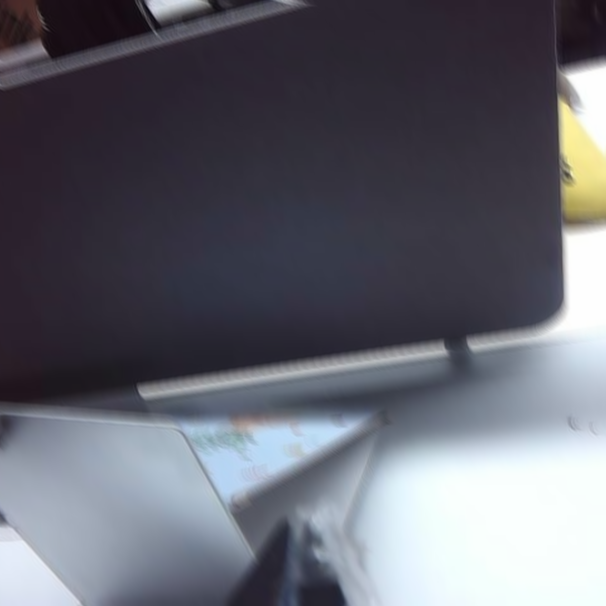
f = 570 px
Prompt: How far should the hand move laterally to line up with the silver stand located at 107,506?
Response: 13.9 cm to the left

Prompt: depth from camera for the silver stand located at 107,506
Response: 34.0 cm

